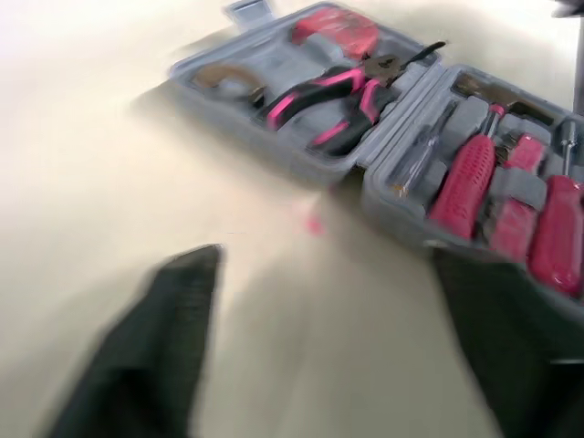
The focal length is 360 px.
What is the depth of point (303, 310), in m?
0.142
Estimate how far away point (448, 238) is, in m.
0.162
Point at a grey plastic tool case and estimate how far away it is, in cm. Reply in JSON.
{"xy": [285, 64], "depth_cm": 23.4}
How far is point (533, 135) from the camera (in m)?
0.239
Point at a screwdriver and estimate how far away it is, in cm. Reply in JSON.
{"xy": [454, 210], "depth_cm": 17.6}
